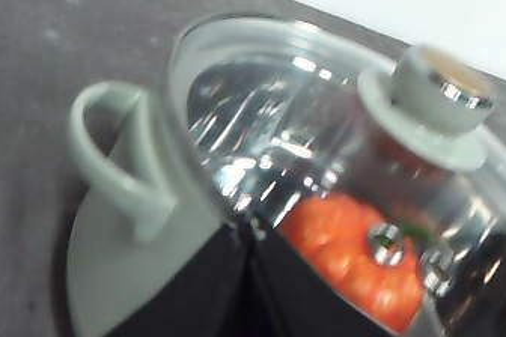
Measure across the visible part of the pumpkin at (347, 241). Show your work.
True size ≈ 7.4 cm
Opposite edges: (302, 200), (419, 306)
Size in the image = sqrt((419 - 302)^2 + (306 - 200)^2) = 158 px
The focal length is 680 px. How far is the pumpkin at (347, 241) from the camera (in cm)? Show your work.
Distance from the camera = focal length * true size / size in the image = 680 * 7.4 / 158 = 31.8 cm
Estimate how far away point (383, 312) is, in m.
0.309
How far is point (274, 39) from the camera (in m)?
0.401
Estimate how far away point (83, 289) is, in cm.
31.2
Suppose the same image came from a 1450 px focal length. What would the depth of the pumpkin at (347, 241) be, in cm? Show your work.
Distance from the camera = focal length * true size / size in the image = 1450 * 7.4 / 158 = 67.9 cm
